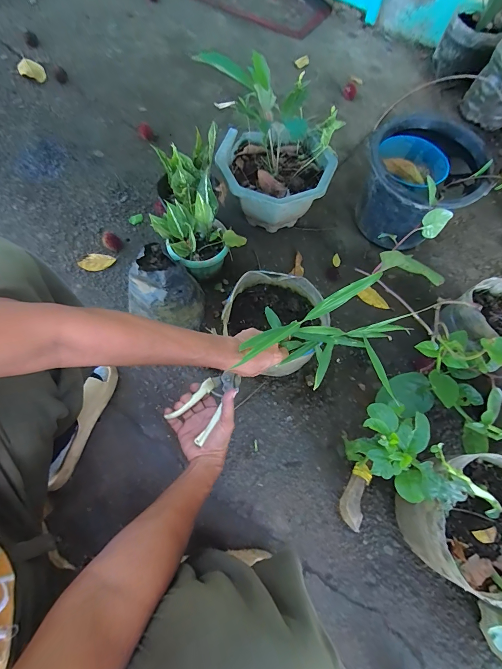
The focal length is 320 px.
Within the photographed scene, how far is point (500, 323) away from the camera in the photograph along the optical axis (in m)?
0.622

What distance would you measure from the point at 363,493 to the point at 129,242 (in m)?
0.786

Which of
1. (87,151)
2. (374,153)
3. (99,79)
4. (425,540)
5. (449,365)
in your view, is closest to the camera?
(425,540)

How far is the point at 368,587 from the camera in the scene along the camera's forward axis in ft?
1.862

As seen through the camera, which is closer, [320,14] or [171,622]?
[171,622]

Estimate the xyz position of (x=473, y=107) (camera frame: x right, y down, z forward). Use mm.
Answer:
(715, -730, 1026)

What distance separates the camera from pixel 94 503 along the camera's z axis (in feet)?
2.005

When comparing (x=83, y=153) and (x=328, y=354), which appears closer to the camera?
(x=328, y=354)

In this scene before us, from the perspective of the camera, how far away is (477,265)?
861 mm

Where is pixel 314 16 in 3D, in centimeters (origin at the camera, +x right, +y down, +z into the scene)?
(25.4, -126.8, 127.4)

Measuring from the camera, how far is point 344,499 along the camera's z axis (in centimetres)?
59.5

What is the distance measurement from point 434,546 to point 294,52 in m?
1.573

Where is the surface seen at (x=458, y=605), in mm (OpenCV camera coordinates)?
(370, 485, 570)

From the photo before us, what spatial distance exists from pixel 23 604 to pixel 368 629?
55.2 cm

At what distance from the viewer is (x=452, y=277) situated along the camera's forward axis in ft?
2.761

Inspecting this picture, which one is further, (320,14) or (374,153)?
(320,14)

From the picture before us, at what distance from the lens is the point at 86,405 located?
618mm

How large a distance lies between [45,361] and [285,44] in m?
1.508

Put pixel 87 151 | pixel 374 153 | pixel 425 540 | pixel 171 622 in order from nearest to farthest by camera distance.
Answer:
pixel 171 622
pixel 425 540
pixel 374 153
pixel 87 151

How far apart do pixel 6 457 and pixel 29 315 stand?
183 mm

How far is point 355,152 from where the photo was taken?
3.271 feet

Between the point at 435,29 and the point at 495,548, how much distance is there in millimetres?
1600

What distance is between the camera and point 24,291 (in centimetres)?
30.6
